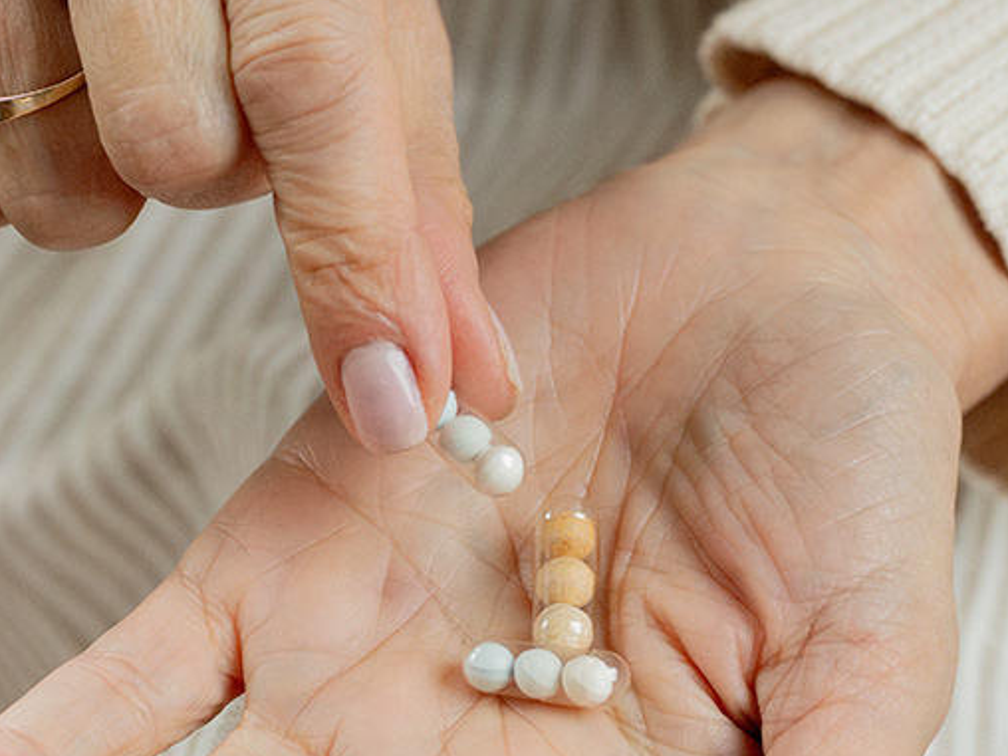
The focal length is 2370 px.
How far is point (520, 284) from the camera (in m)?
0.342
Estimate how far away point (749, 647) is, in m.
0.296
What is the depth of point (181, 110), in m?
0.279
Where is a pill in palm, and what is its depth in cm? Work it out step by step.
Position in the image: (548, 673)
Opposite edges: (465, 667), (630, 683)
Size in pixels = sqrt((630 - 465)^2 + (683 - 667)^2) = 166 px
Actual size: about 2.1 cm
Distance from the camera = focal length * actual size / size in pixels = 2370 * 2.1 / 166 = 30.0 cm
